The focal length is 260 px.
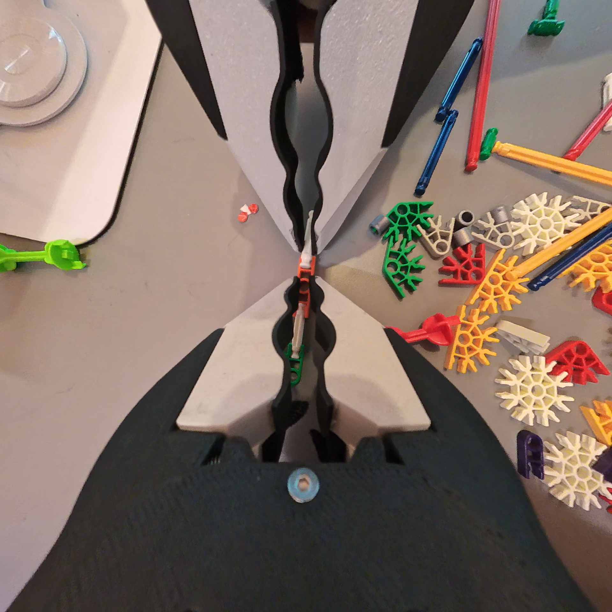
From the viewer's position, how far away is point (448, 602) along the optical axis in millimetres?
37

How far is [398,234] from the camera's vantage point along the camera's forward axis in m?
0.158

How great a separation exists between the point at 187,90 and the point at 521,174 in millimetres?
222

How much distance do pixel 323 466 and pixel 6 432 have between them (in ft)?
0.747

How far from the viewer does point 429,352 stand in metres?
0.152

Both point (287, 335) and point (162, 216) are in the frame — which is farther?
point (162, 216)

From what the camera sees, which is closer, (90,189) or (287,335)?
(287,335)

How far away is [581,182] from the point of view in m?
0.154

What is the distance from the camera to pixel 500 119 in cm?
16.0

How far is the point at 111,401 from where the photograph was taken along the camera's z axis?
0.527ft

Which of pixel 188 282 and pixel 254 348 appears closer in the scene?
pixel 254 348

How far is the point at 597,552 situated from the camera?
5.44 inches

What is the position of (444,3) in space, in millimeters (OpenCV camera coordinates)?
(35, -77, 65)

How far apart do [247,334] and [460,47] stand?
0.738 feet

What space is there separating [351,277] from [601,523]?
0.190 metres

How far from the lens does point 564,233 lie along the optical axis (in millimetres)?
152

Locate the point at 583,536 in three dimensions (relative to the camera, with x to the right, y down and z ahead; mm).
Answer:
(150, 125, 139)
